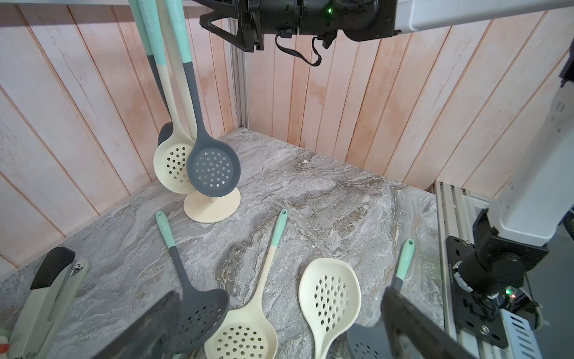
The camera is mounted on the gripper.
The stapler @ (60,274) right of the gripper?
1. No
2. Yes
1. No
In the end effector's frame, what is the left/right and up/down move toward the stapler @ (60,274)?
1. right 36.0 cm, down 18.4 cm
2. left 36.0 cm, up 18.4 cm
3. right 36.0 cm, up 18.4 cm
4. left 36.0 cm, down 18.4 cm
4. left 36.0 cm, down 18.4 cm
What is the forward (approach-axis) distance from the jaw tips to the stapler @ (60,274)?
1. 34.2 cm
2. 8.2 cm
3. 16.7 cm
3. 16.7 cm
